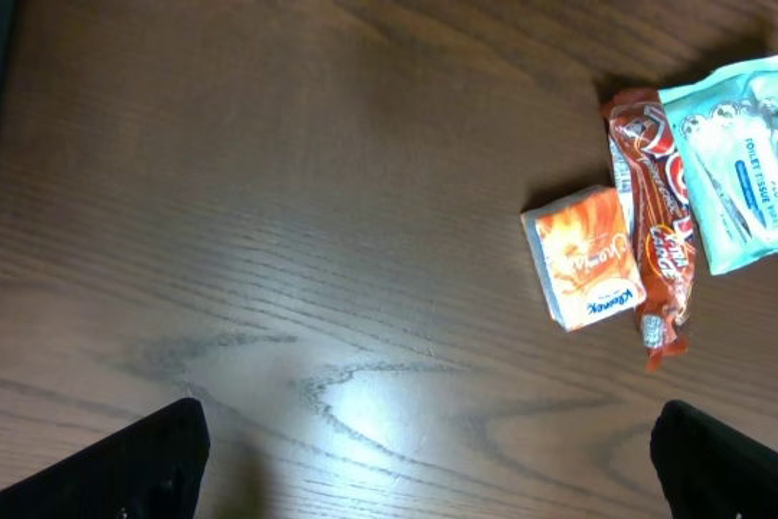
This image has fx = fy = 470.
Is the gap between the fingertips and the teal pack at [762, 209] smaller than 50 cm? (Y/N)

Y.

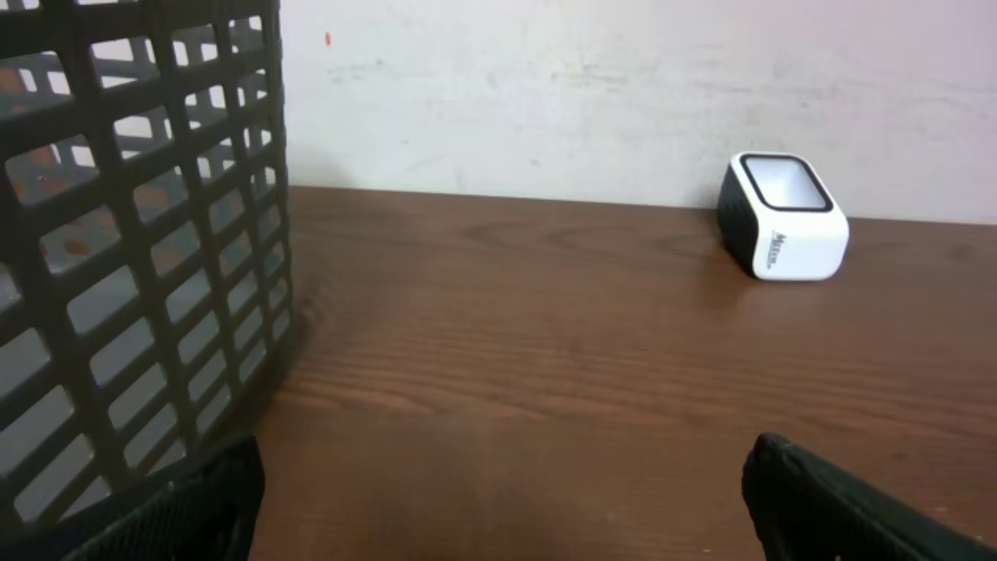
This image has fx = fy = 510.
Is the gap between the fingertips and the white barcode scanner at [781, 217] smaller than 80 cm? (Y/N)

Y.

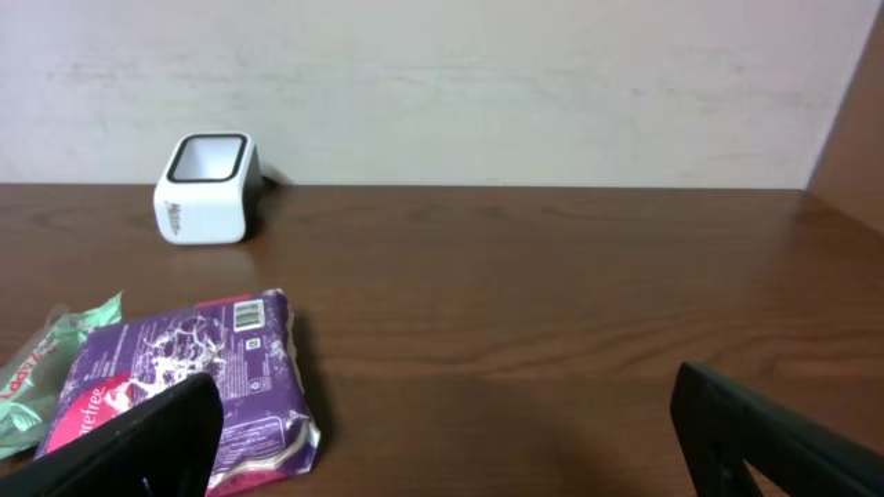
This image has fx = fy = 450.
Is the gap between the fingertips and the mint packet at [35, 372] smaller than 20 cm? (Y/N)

N.

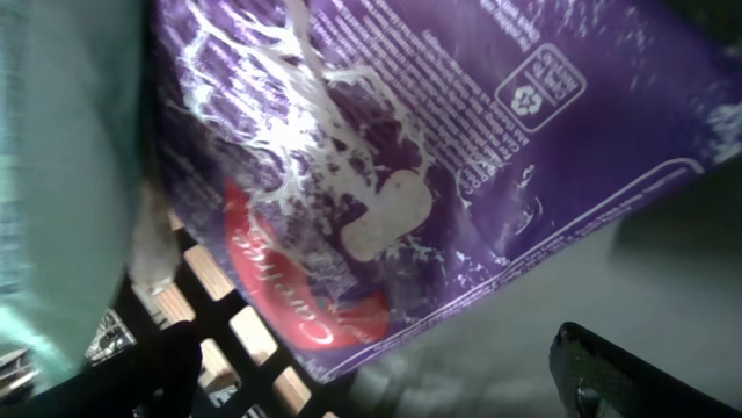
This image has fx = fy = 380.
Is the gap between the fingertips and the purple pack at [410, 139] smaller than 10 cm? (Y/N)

Y.

